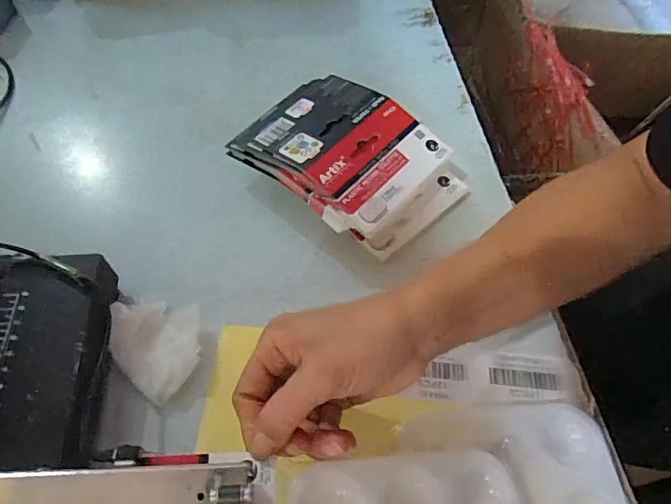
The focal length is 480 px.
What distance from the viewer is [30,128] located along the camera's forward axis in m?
0.445

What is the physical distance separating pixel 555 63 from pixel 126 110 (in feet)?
1.687

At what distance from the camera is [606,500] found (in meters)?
0.287

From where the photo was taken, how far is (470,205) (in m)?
0.400

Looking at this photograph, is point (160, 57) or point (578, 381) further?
point (160, 57)

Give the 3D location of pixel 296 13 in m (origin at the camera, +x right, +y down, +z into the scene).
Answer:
(-0.045, -0.270, 0.538)

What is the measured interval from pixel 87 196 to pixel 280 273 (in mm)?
185

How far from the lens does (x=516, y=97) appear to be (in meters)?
0.736

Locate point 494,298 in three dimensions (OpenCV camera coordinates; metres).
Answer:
(0.089, 0.026, 0.278)

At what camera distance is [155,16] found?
20.90 inches

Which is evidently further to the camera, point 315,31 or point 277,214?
point 315,31

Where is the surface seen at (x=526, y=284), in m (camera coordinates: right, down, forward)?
(0.110, 0.019, 0.286)

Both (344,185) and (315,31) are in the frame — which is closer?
(344,185)

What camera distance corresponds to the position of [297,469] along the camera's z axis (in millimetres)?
239

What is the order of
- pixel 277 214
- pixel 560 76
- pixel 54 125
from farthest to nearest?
pixel 560 76
pixel 54 125
pixel 277 214

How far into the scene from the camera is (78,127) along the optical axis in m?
0.442

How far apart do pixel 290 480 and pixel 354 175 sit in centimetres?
20.6

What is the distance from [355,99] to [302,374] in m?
0.239

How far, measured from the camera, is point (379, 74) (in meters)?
0.472

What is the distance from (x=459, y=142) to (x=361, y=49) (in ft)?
0.479

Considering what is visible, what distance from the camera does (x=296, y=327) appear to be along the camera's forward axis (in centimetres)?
25.4

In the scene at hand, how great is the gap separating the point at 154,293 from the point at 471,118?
1.066 feet

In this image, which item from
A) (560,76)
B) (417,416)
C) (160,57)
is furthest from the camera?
(560,76)
